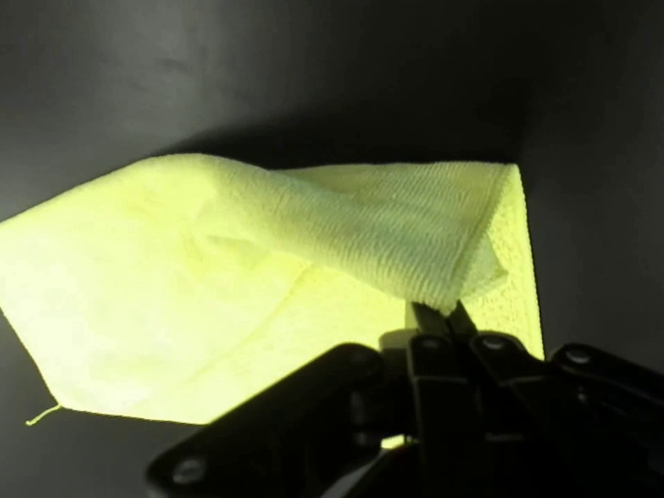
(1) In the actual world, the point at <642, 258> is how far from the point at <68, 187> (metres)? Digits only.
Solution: 0.296
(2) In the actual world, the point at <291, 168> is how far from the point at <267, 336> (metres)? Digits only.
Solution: 0.095
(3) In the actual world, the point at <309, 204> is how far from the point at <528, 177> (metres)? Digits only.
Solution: 0.087
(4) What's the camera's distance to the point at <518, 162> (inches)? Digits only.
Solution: 7.8
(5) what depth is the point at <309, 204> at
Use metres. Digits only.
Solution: 0.191
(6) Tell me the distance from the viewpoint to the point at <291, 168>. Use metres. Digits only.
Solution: 0.238
